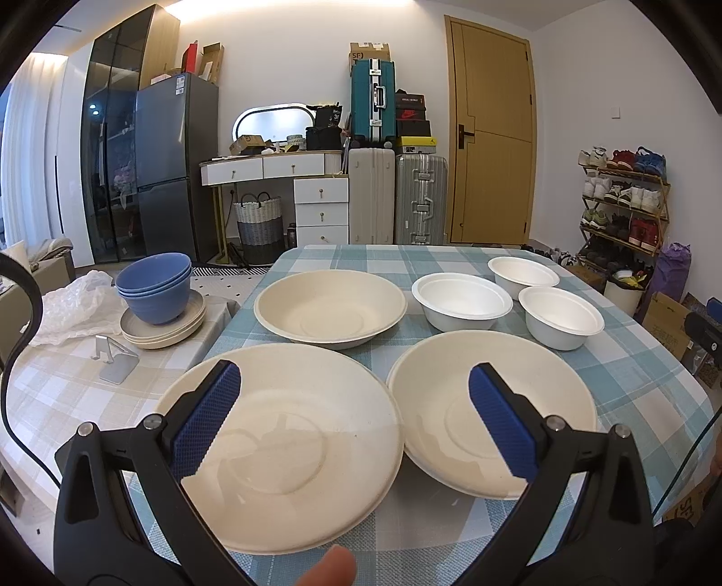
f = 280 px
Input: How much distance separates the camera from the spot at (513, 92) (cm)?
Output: 233.3 centimetres
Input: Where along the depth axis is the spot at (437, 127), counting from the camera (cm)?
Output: 252.1 centimetres
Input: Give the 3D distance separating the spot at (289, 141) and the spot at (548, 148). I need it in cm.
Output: 293.8 centimetres
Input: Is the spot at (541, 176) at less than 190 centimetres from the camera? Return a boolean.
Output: False
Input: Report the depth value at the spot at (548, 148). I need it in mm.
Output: 2445 millimetres
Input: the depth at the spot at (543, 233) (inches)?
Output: 111.2 inches
